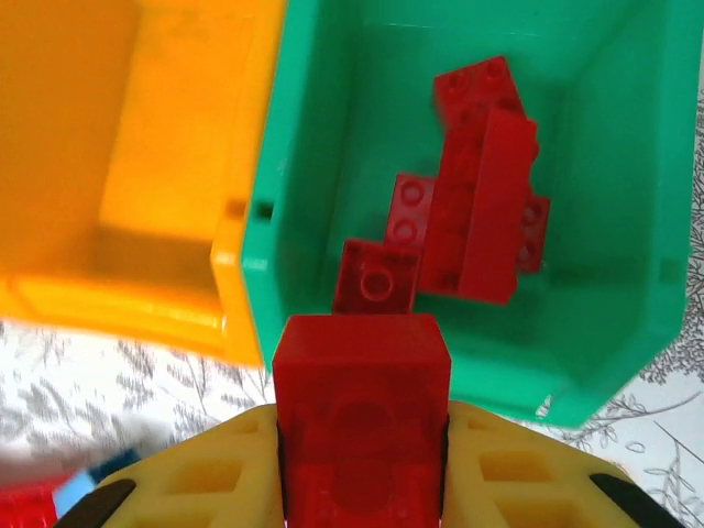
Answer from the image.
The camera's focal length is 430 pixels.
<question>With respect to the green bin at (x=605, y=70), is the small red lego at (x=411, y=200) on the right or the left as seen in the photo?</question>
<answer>left</answer>
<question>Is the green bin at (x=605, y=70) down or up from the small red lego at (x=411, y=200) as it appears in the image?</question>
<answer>up</answer>
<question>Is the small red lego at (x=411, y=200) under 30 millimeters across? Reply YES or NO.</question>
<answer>YES</answer>
